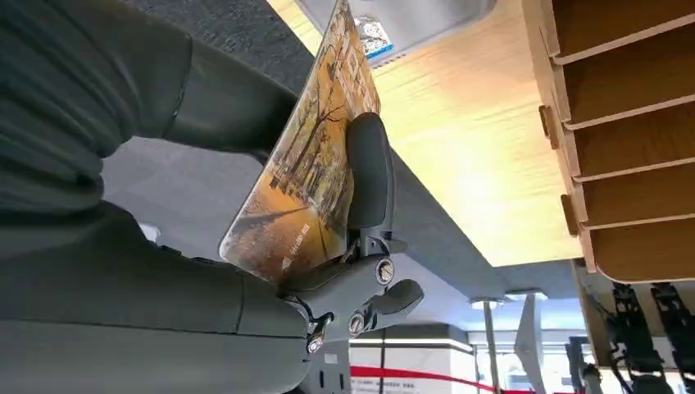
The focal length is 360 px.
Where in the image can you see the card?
(307,176)

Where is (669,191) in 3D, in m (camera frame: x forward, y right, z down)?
(0.142, 0.130, -0.003)

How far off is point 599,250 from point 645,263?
0.057 ft

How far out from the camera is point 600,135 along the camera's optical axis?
0.14 meters

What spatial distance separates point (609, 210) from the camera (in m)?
0.15

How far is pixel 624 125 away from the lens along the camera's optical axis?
141mm

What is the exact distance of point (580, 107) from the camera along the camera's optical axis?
0.13 m

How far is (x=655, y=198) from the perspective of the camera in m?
0.14

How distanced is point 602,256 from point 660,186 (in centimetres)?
4.0

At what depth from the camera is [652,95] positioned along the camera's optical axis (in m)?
0.12

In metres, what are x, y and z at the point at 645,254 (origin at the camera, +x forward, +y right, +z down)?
(0.159, 0.135, 0.025)

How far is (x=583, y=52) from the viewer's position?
0.377ft

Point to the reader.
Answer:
(385, 25)

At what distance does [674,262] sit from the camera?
6.01 inches
